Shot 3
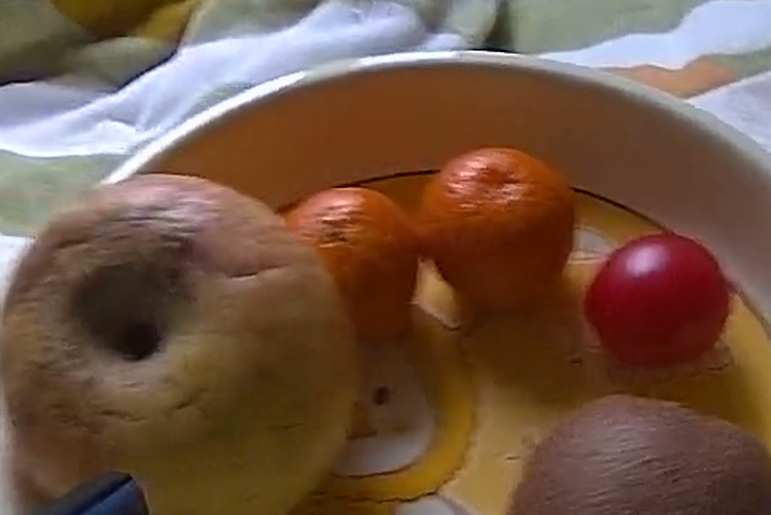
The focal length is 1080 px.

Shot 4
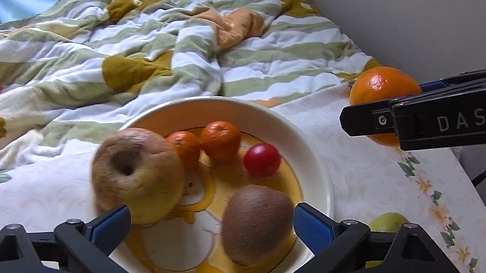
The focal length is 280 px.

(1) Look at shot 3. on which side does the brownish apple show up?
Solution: Left.
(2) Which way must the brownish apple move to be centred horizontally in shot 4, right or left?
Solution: Right.
